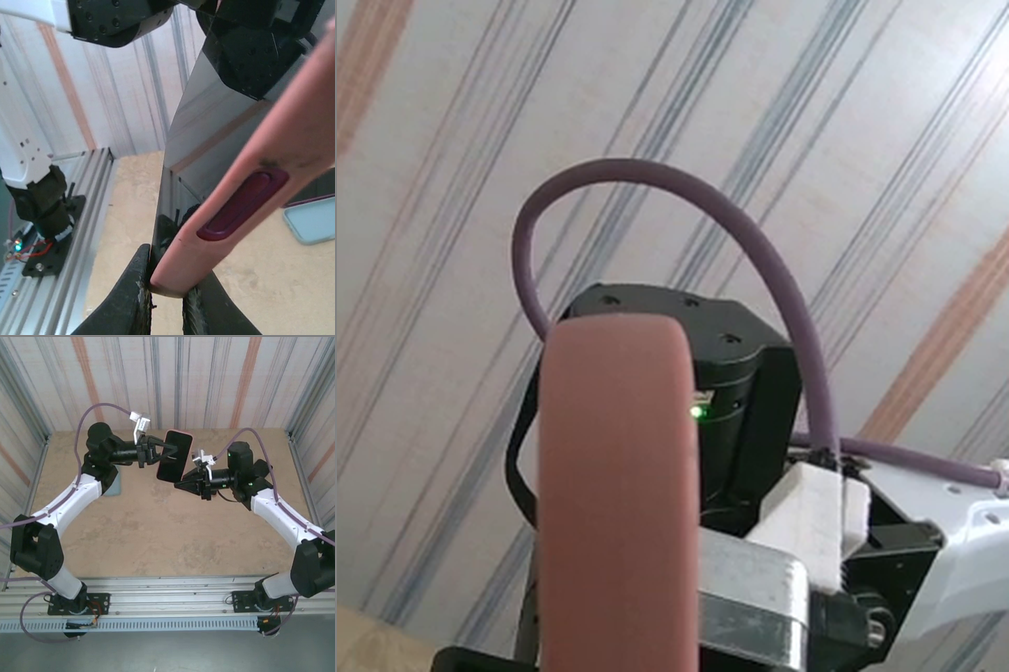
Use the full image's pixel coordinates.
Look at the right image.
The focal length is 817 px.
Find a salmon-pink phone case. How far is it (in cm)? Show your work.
Position in the image: (611, 654)
Opposite edges: (540, 628), (696, 628)
Apparent span = 696 - 540 = 156 px
True span ≈ 1.1 cm
Depth = focal length · true span / apparent span = 817 · 1.1 / 156 = 5.8 cm
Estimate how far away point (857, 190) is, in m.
0.656
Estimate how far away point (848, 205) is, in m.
0.660
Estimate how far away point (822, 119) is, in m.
0.636
